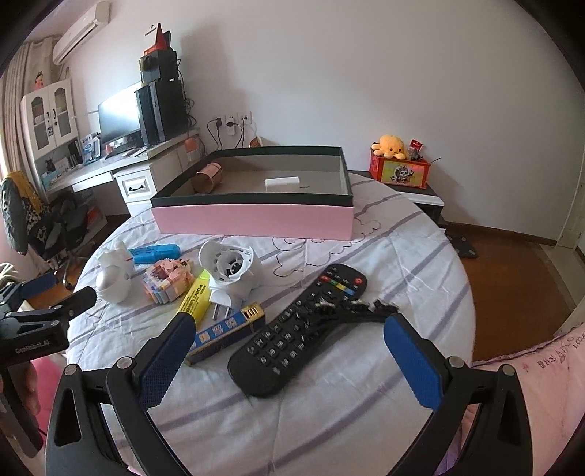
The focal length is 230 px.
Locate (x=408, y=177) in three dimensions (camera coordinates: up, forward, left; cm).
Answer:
(40.9, 108.4, -67.6)

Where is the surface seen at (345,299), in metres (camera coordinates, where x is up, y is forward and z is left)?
(-0.042, 0.188, -0.050)

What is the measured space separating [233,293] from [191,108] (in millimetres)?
1483

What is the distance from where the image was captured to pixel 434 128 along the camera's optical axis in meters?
1.032

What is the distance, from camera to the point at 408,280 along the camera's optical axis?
21.0 cm

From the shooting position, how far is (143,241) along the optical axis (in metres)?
0.294

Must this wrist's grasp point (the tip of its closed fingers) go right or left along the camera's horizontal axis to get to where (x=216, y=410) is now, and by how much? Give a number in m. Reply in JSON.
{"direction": "left", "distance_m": 0.052}

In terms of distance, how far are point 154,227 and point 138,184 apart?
89.0 centimetres

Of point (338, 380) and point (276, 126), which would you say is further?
point (276, 126)

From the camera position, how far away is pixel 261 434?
0.366 feet

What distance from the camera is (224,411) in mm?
125

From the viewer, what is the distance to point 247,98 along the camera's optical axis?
1109 millimetres

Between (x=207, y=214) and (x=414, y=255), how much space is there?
26.3cm

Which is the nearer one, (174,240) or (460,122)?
(174,240)

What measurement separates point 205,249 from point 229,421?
0.146 m

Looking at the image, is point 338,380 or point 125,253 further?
point 125,253

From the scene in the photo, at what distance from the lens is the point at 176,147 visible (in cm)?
106.2

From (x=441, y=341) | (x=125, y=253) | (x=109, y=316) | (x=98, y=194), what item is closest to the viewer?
(x=441, y=341)

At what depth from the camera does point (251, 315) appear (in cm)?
17.6

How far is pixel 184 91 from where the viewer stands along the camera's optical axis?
1077 millimetres

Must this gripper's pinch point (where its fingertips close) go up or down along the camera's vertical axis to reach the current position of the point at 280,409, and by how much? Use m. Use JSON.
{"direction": "down", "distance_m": 0.071}

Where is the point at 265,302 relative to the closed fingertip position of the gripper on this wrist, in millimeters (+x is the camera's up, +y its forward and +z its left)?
(-11, 75, 21)

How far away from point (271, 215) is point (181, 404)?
217 mm

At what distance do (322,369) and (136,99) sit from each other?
55.80 inches

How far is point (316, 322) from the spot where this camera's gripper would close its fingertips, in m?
0.045

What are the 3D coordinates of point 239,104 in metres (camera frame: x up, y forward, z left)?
(0.883, 1.138, 0.291)

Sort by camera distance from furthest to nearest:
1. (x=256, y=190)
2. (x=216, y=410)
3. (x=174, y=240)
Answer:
(x=256, y=190)
(x=174, y=240)
(x=216, y=410)
